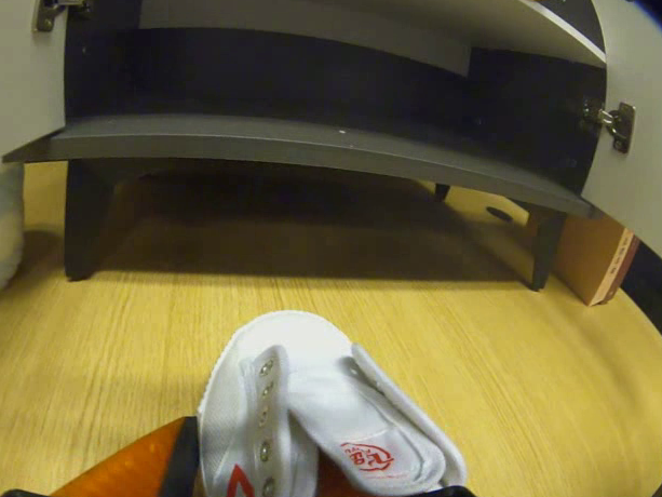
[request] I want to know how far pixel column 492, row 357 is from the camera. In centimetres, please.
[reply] About 25.8 cm.
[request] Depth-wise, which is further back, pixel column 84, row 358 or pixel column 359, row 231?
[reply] It would be pixel column 359, row 231.
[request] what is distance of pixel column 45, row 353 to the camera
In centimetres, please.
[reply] Around 15.0 cm.
